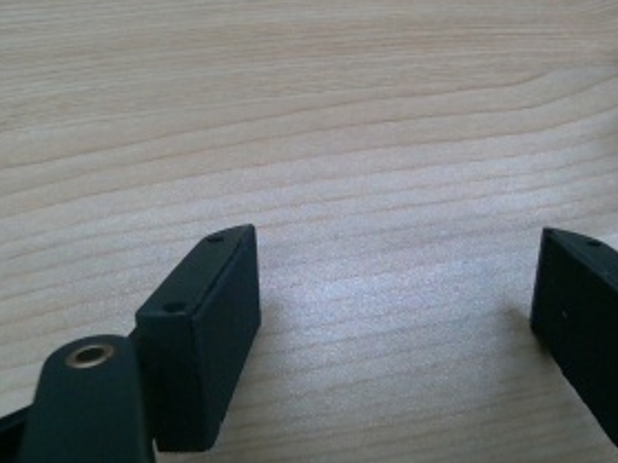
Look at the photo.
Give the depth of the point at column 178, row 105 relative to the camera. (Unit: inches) 5.6
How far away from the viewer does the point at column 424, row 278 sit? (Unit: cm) 11.1
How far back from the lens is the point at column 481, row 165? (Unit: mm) 126
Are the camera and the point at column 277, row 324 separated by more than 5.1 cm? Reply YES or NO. YES
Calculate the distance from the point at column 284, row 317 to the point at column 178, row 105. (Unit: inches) 2.9
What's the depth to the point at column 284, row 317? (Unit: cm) 10.9
